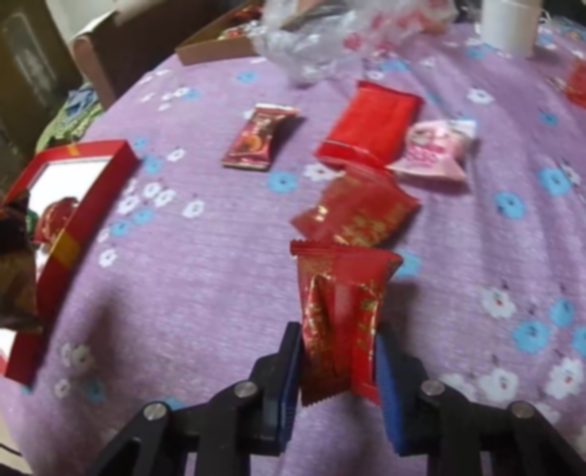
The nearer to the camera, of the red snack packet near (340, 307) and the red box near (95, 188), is the red snack packet.
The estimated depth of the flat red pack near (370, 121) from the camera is 21.5 centimeters.
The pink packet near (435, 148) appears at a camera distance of 17.7 centimeters.
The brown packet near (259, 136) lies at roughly 24.1 centimeters from the camera.
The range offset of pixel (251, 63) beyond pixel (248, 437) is 30.4 centimeters.
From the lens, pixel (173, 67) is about 44.4 centimeters away.
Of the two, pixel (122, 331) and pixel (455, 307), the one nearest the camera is pixel (455, 307).
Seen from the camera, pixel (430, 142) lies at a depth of 18.3 centimeters.
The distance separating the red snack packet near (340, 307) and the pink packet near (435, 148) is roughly 13.1 centimeters.
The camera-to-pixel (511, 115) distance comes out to 19.2 centimeters.
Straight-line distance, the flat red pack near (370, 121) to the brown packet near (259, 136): 9.0 centimeters.
